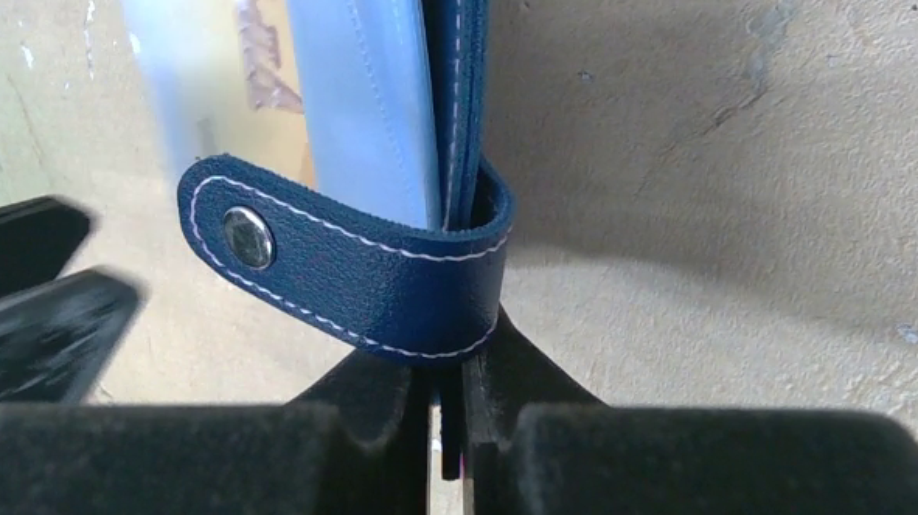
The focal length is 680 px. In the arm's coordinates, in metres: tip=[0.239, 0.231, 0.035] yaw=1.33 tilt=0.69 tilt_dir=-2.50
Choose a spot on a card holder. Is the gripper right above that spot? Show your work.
Card holder: at (328, 96)
Where the gripper would land: (505, 236)
Gap right in the picture ≈ -0.008 m
Gap up in the picture ≈ 0.048 m
Picture right, in the arm's axes = (cos(yaw), sin(yaw)) = (cos(1.33), sin(1.33)) = (0.238, 0.971)
Picture up, in the arm's axes = (-sin(yaw), cos(yaw)) = (-0.971, 0.238)
Move = gap right × picture right + gap up × picture up = -0.008 × (0.238, 0.971) + 0.048 × (-0.971, 0.238) = (-0.049, 0.004) m
Goal = tip + move = (0.239, 0.231) + (-0.049, 0.004) = (0.190, 0.235) m
Length of the move = √((-0.049)² + 0.004²) = 0.049 m
Lined up (within 0.02 m)? 0.049 ≥ 0.02, so no
